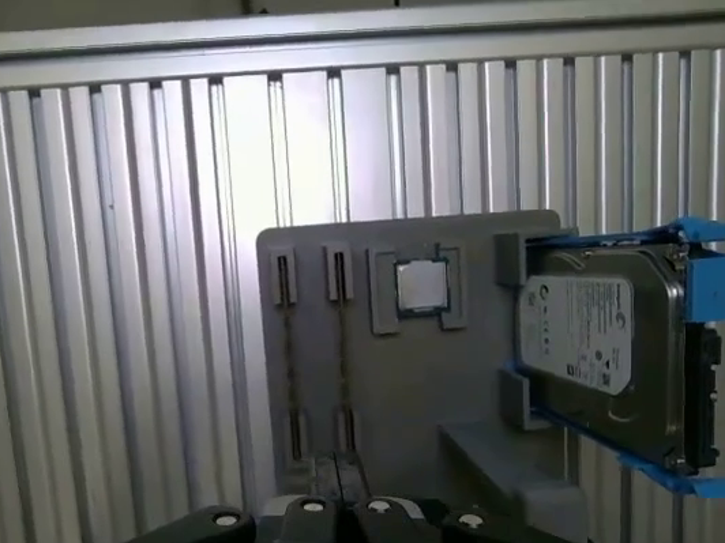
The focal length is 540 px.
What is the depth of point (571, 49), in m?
0.354
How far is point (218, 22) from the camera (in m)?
0.345
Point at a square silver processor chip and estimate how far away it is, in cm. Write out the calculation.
Position in the image: (423, 283)
Edges: (396, 288), (447, 285)
Size in pixels = √((447 - 396)² + (288 - 285)²) = 51 px
Physical size ≈ 3.3 cm
Distance from the camera = focal length · physical size / size in pixels = 540 · 3.3 / 51 = 34.9 cm
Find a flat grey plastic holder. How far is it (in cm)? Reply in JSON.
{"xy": [429, 387], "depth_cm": 37.0}
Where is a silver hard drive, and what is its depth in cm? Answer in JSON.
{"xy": [607, 346], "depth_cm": 26.6}
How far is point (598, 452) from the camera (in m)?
0.389
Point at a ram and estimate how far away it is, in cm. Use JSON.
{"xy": [289, 351], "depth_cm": 36.4}
